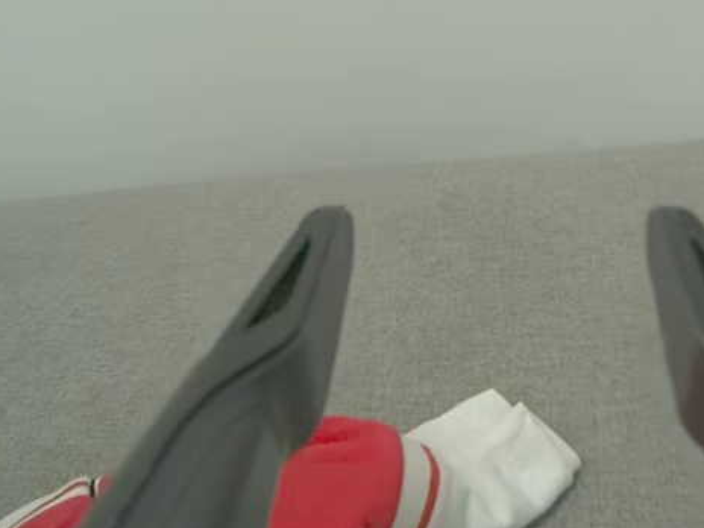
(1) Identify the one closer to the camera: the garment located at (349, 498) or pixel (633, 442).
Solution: the garment located at (349, 498)
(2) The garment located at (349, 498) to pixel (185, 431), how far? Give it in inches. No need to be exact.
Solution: 6 inches
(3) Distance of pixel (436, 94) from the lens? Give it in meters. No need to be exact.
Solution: 0.66 meters
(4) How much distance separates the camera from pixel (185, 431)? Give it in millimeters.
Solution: 79 millimeters
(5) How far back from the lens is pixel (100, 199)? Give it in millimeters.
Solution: 577 millimeters
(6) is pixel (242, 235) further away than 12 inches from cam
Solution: yes
